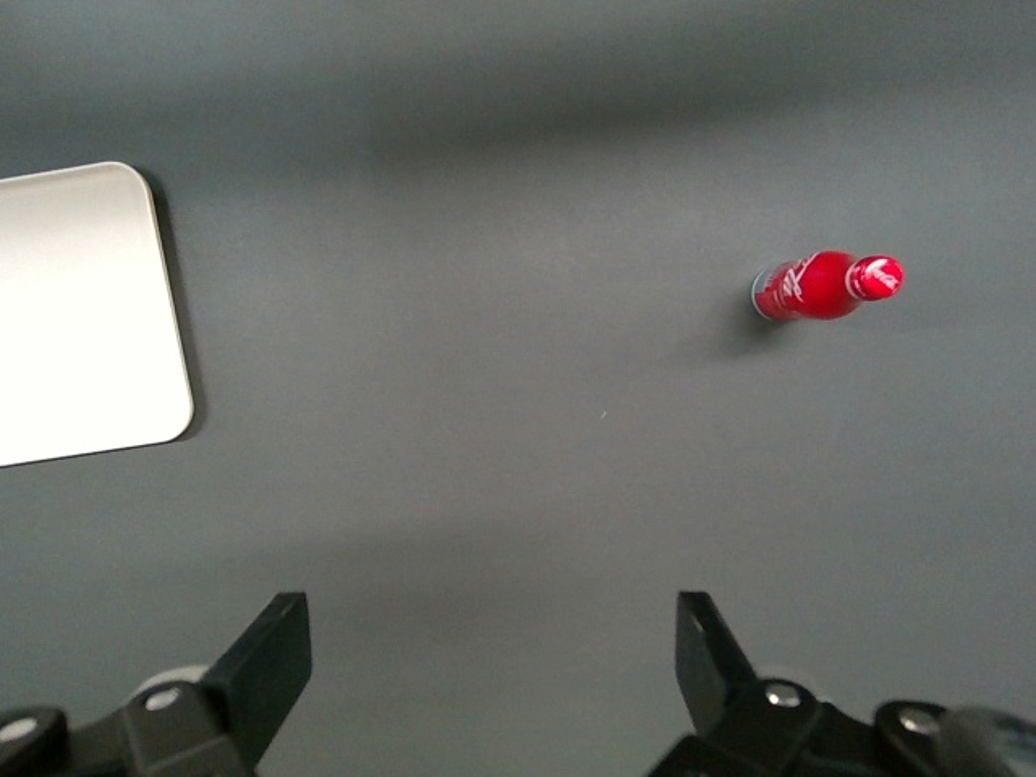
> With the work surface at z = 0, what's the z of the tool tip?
The drop is 43.6 centimeters.
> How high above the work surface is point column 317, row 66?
Its height is 0.0 centimeters.
